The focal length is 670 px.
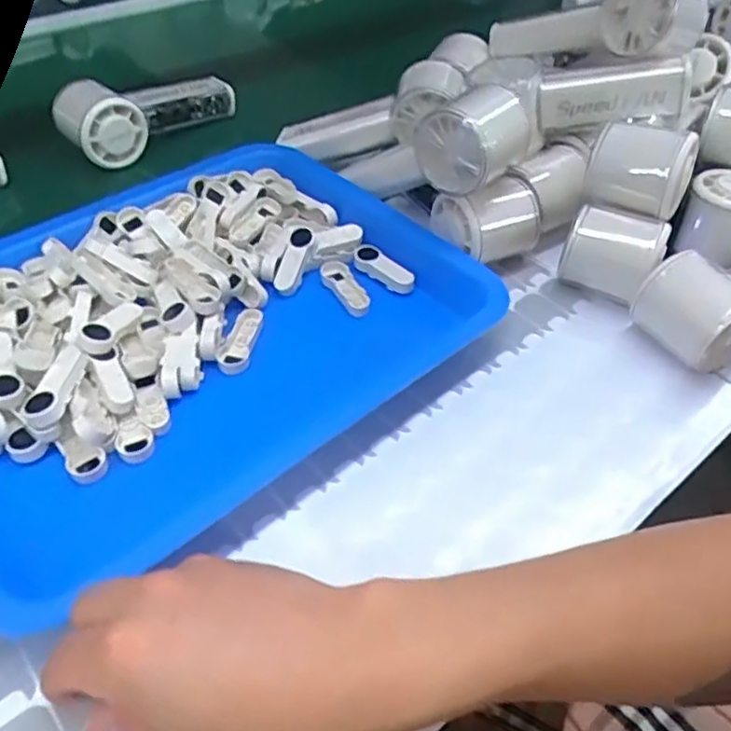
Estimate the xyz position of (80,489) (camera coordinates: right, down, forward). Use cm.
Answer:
(-14.5, 6.3, 33.9)

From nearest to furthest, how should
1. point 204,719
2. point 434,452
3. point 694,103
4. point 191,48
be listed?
point 204,719, point 434,452, point 694,103, point 191,48

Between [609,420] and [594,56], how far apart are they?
27.4 centimetres

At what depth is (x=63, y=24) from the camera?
867mm

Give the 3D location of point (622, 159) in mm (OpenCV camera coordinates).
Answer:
(174, -139, 451)

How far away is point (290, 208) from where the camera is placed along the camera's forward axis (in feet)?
1.664

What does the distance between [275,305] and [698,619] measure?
299mm

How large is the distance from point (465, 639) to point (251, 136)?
536 mm

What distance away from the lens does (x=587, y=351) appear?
0.426 meters

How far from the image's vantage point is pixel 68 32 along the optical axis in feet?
2.870

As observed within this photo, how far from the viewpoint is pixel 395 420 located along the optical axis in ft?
1.256

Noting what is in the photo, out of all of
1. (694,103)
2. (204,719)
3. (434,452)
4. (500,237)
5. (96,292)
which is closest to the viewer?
(204,719)

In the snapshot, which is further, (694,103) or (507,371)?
(694,103)

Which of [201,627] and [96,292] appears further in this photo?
[96,292]

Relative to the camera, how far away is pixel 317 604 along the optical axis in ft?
0.798

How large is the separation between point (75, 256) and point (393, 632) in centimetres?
30.7

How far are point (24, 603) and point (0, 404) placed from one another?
115mm

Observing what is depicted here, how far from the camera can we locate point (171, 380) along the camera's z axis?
1.236 feet

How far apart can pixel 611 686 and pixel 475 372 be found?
0.205m

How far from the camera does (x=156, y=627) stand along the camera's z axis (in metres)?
0.221

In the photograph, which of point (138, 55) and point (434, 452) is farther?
point (138, 55)

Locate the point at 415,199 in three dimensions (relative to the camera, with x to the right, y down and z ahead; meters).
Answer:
(0.039, -0.129, 0.514)

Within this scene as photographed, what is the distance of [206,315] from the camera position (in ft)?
1.345
